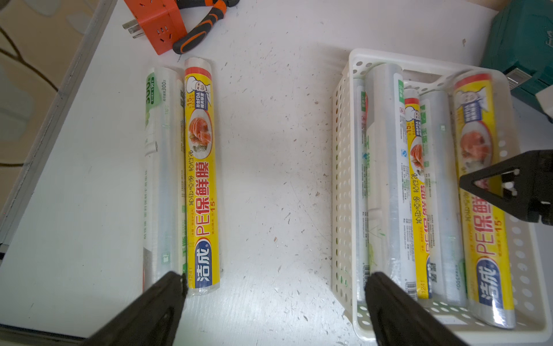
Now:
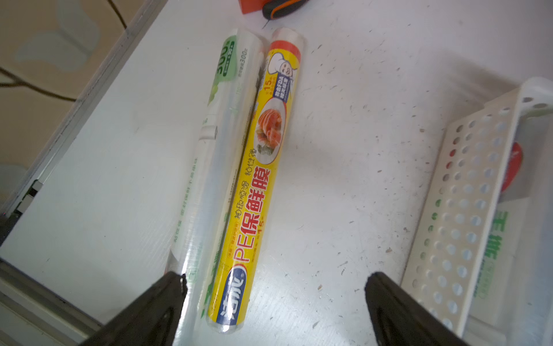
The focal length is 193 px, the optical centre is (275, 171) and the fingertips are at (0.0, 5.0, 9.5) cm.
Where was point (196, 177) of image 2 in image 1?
[150, 184]
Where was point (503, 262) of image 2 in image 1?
[372, 167]
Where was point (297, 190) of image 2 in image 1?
[238, 173]
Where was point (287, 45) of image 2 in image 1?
[197, 69]
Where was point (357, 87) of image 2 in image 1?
[262, 86]
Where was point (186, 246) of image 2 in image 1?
[154, 238]
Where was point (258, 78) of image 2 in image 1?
[181, 98]
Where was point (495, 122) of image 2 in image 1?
[346, 83]
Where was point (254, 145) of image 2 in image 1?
[190, 148]
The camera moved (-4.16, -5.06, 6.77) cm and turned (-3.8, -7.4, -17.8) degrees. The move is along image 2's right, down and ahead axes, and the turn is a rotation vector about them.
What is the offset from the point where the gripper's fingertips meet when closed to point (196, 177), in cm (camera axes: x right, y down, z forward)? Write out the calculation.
In image 1: (150, 184)
Lens distortion: small
Without the rotation = (150, 184) rotated by (3.8, 7.4, 17.8) degrees = (186, 138)
Parallax in y = 138 - 177 = -39 px
Pixels from centre = 138 - 171 = -33 px
Depth = (focal length * move down - pixels from centre * move ahead) / parallax = (193 * (-5.06) - (-33) * 6.77) / (-39) = (-976.58 - (-223.41)) / (-39) = -753.17 / (-39) = 19.3 cm
Right of the camera = (x - centre x) * depth / focal length = (196 - 275) * 19.3 / 193 = -7.9 cm
Down from the camera = (y - centre y) * depth / focal length = (177 - 171) * 19.3 / 193 = 0.6 cm
Offset = (right, down, depth) - fingertips = (-7.9, 0.6, 19.3) - (0.0, 5.0, 9.5) = (-7.9, -4.4, 9.8) cm
Is that point where the fingertips would close? no
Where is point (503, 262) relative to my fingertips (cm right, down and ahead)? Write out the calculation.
In image 1: (372, 167)
Lens distortion: small
Without the rotation = (372, 167) rotated by (3.8, 7.4, 17.8) degrees = (403, 190)
Parallax in x = 403 - 503 = -100 px
Pixels from centre = 403 - 275 = 128 px
Depth = (focal length * move right - pixels from centre * move ahead) / parallax = (193 * (-4.16) - 128 * 6.77) / (-100) = (-802.88 - 866.56) / (-100) = -1669.44 / (-100) = 16.7 cm
Right of the camera ~ 19.8 cm
Down from the camera ~ 7.4 cm
Offset = (right, down, depth) - fingertips = (19.8, 7.4, 16.7) - (0.0, 5.0, 9.5) = (19.8, 2.4, 7.2) cm
Is that point where the fingertips would close? no
